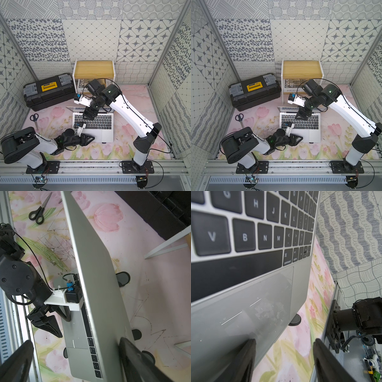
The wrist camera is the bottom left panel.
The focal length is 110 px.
(1) In three-dimensional space, how far apart are the spot at pixel (78,198) and the spot at pixel (43,261)?
Solution: 272 mm
(2) From where this photo was taken, how far away is the spot at pixel (68,342)?
Solution: 341 mm
(3) How far away from the viewer does the spot at pixel (84,332) sit?
Solution: 314 mm
(4) Quick one: how much further out is the spot at pixel (108,207) than the spot at pixel (85,357)?
Solution: 106 mm
(5) Please report the distance between the lens and the spot at pixel (161,321).
Solution: 400 mm
(6) Determine the distance from the spot at pixel (108,207) to the spot at pixel (85,357).
Solution: 496 mm
(7) I want to know how far the spot at pixel (43,261) is from the camera.
Solution: 377 mm
(8) Where along the depth axis is the spot at pixel (78,198), counting from the camera?
Solution: 415 mm
